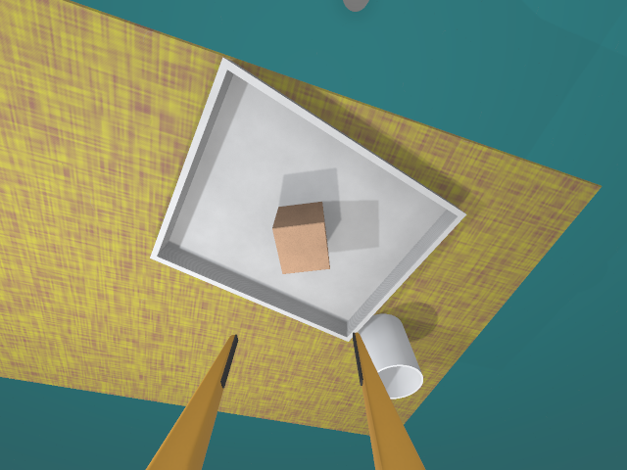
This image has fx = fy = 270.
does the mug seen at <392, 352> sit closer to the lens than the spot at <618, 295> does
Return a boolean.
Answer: true
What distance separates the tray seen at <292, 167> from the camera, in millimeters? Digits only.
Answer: 319
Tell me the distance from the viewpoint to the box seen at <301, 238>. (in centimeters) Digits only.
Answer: 29.2
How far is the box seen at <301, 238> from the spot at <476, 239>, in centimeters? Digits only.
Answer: 25.2
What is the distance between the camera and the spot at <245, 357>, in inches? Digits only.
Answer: 19.0
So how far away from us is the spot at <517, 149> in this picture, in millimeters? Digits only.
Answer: 1092
